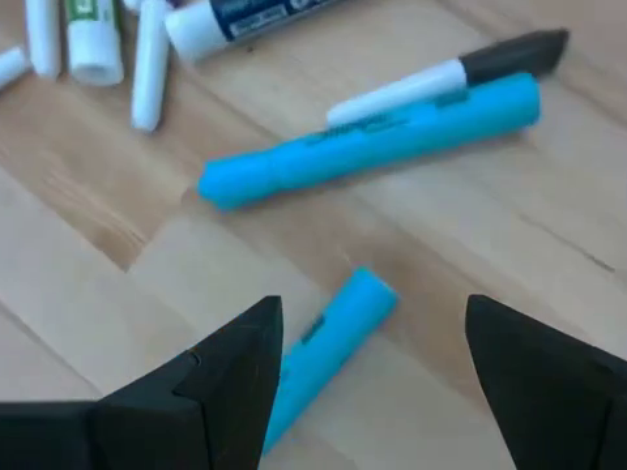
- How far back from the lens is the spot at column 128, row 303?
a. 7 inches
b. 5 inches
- a
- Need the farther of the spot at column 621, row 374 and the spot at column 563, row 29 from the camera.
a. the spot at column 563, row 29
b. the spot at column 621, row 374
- a
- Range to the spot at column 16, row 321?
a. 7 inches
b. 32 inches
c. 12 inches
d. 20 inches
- a
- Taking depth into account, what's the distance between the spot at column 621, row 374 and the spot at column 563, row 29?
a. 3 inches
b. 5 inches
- b
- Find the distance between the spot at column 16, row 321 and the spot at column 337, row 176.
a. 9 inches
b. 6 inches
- b
